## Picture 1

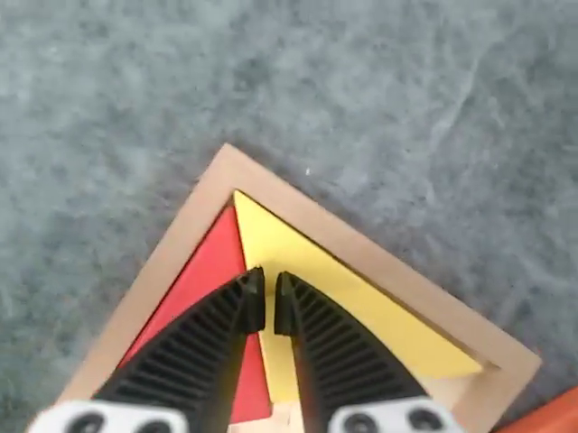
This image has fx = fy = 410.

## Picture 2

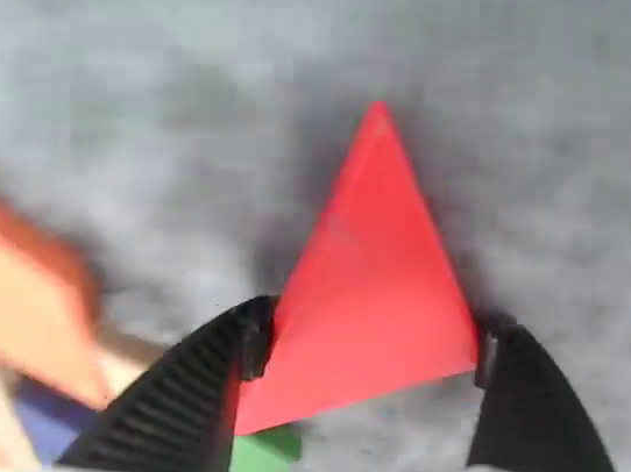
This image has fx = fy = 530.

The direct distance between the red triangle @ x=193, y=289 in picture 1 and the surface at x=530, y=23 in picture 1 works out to 13 cm.
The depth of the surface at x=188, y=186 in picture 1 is 13 cm.
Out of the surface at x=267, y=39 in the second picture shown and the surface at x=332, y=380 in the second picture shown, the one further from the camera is the surface at x=332, y=380 in the second picture shown.
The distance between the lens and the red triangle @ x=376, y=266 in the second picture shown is 10 cm.
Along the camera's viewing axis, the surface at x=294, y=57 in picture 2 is 8 cm out.
